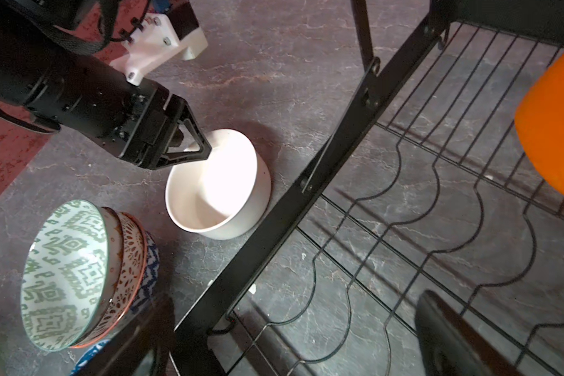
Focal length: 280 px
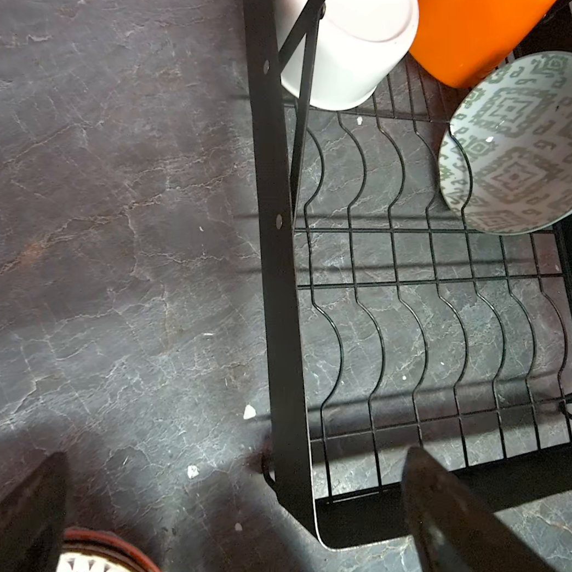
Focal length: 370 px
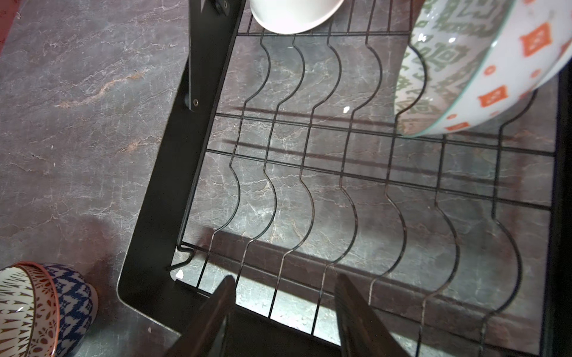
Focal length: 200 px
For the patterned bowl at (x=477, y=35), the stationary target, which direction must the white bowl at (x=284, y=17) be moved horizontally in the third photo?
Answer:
right
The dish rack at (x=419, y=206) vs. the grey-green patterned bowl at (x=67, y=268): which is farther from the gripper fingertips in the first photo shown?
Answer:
the grey-green patterned bowl
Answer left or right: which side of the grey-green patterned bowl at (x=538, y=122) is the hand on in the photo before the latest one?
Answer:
left
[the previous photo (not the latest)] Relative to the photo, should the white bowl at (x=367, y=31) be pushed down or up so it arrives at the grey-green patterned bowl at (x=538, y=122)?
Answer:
down
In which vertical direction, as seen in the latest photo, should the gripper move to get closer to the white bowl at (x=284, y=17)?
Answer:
up
